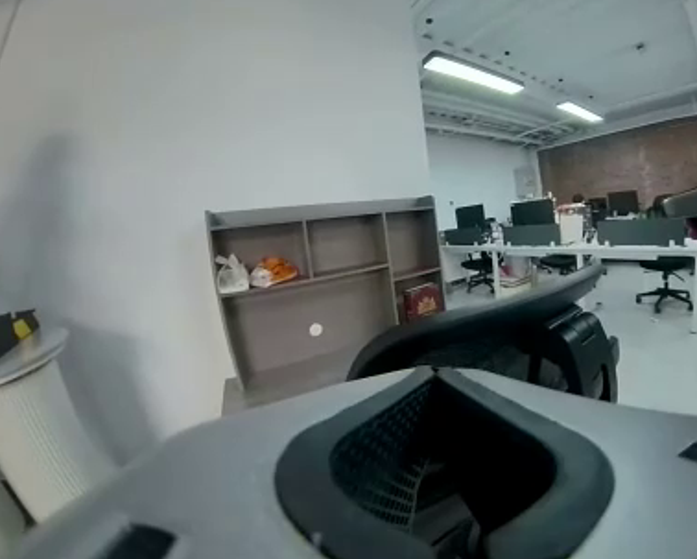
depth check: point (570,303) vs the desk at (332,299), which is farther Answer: The desk at (332,299).
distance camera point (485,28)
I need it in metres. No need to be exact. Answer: About 1.64 meters.
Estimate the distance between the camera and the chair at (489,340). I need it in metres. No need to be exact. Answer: About 0.20 meters.
